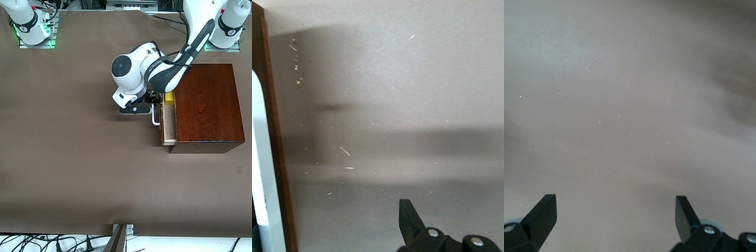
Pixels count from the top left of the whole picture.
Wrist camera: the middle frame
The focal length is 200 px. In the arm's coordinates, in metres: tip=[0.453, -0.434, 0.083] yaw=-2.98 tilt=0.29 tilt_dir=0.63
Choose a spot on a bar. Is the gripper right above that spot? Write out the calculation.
Bar: pixel (252, 147)
Where the gripper would land: (365, 162)
Error right in the image ≈ -0.034 m
Error up in the image ≈ 0.062 m
Image right, in the arm's axes = (cos(yaw), sin(yaw)) = (cos(-2.98), sin(-2.98)) = (-0.987, -0.161)
Image up, in the arm's axes = (-sin(yaw), cos(yaw)) = (0.161, -0.987)
Move = error right × image right + error up × image up = -0.034 × (-0.987, -0.161) + 0.062 × (0.161, -0.987) = (0.044, -0.056) m
Goal = tip + move = (0.453, -0.434) + (0.044, -0.056) = (0.497, -0.490) m
Distance to move = √(0.044² + (-0.056)²) = 0.071 m
Lined up (within 0.02 m)? 0.071 ≥ 0.02, so no
